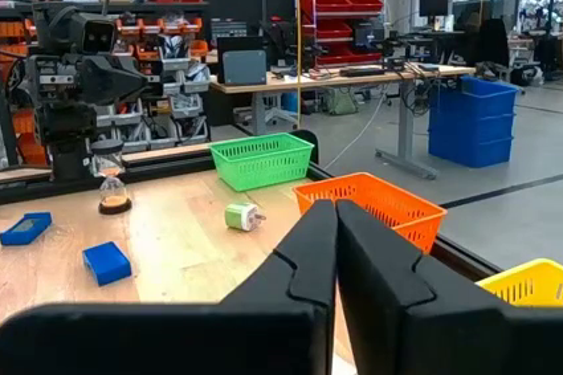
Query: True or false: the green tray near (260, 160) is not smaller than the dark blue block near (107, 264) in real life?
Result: true
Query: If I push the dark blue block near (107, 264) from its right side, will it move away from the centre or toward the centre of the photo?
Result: away from the centre
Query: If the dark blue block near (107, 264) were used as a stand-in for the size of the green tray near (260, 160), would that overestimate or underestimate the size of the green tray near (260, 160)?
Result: underestimate
